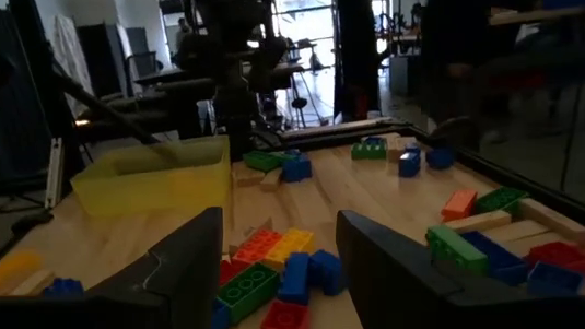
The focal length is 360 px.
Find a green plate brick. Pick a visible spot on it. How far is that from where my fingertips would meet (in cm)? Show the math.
Where the fingertips would meet: at (284, 222), depth ≈ 10.9 cm
Green plate brick: at (249, 290), depth ≈ 33.5 cm
Ahead = object depth − fingertip depth = 33.5 − 10.9 = 22.6 cm
Right of the fingertips ≈ -1.1 cm
Down from the fingertips ≈ 10.2 cm
Distance = √(ahead² + right² + down²) = √(22.6² + (-1.1)² + 10.2²) = 24.8 cm
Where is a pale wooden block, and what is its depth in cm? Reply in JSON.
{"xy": [490, 220], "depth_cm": 38.5}
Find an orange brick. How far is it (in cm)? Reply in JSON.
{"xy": [460, 202], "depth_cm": 41.3}
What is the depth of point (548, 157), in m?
2.546
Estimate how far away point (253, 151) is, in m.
0.693
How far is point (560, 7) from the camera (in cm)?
267.6
